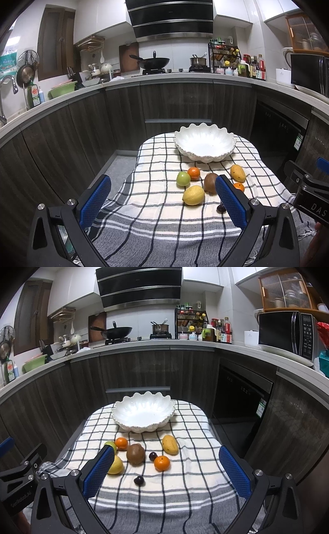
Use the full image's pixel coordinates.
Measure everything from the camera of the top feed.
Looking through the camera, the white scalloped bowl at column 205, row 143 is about 0.602 meters away.
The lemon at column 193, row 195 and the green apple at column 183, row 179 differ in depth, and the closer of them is the lemon.
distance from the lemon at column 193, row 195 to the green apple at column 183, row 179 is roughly 0.078 meters
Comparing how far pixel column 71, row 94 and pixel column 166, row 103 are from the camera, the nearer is pixel column 71, row 94.
